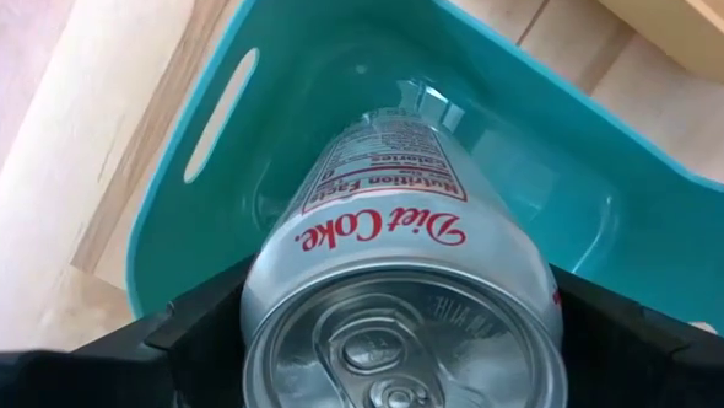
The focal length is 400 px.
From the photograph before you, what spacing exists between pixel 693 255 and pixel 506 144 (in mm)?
89

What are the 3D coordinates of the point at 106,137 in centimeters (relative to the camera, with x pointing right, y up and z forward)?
(-11.7, 3.1, 17.9)

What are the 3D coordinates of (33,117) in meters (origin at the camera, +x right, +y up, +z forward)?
(-0.148, 0.039, 0.174)

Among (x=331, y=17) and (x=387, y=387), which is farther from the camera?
(x=331, y=17)

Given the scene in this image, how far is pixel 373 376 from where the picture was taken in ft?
0.235

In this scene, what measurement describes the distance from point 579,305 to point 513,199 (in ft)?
0.404

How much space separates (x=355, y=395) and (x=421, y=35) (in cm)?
13.2

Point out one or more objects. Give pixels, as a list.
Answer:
- silver Diet Coke can (382, 253)

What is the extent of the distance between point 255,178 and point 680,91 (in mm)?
206

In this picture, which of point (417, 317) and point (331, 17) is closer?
point (417, 317)

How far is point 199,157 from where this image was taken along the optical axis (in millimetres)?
180

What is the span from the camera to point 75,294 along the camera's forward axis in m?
0.196

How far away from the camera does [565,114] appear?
0.153 metres

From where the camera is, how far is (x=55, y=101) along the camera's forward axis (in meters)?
0.173

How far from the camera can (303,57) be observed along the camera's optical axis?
0.530 feet

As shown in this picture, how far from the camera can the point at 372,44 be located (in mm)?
169

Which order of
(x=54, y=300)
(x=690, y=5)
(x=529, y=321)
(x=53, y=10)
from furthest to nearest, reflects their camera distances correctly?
1. (x=54, y=300)
2. (x=53, y=10)
3. (x=690, y=5)
4. (x=529, y=321)

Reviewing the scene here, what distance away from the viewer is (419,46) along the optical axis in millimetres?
164
